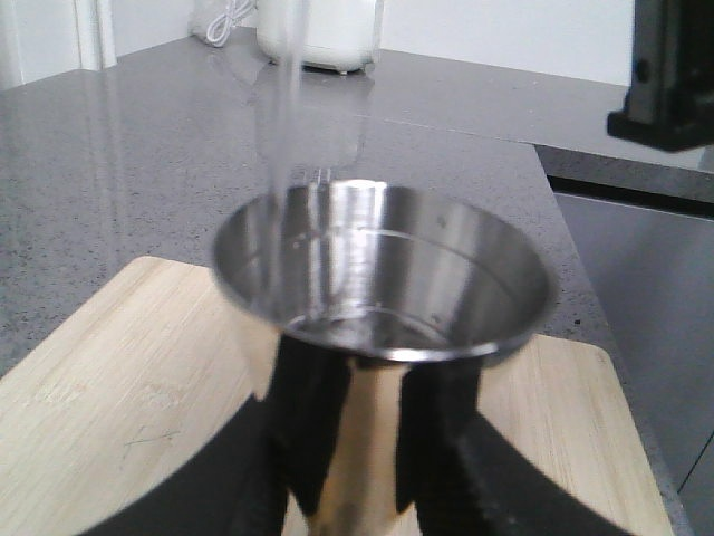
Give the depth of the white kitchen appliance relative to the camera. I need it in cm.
Looks like 91 centimetres.

